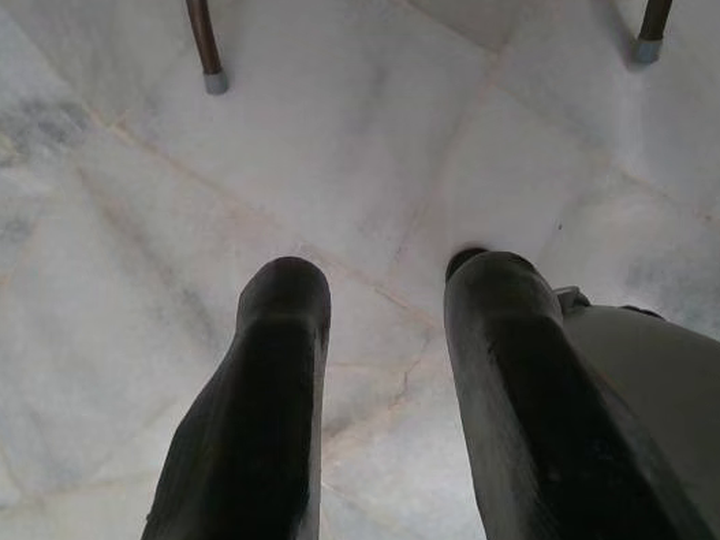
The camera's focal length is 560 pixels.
> For this photo, is the spot at pixel 298,267 or the spot at pixel 93,110 closer to the camera?
spot at pixel 298,267
> Please tell me the depth of the spot at pixel 503,259 as seen from the camera. [inches] Leave out the unit.
3.7
> How much distance separates the camera from the spot at pixel 461,336, in inches? Leave out the unit.
3.5
> The spot at pixel 508,294 — depth, in inches? Leave out the unit.
3.2
> Report the depth value at the spot at pixel 558,339. [inches] Leave out the unit.
2.8
> please estimate depth for the spot at pixel 551,309
[inches] Leave out the unit.
3.2
> What's the 3D distance the spot at pixel 93,110 to the spot at pixel 508,294, in inches? Leave out the unit.
22.6
> Please compute the straight-line distance between the spot at pixel 461,336 and the spot at pixel 503,259. [inches] Leave out the unit.
0.6
